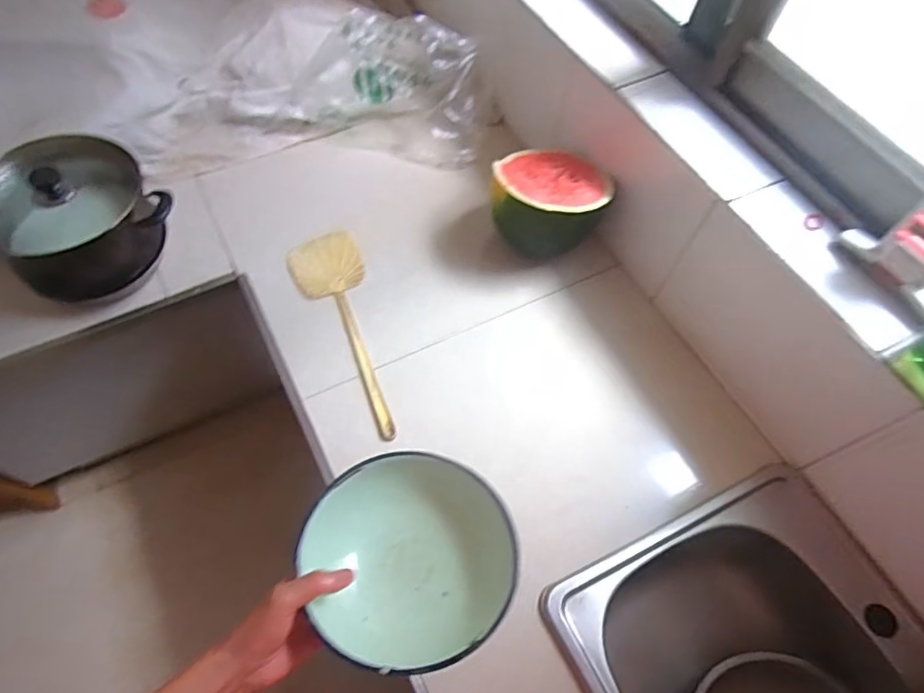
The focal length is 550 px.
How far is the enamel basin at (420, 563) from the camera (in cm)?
47.0
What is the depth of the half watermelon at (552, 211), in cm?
89.2
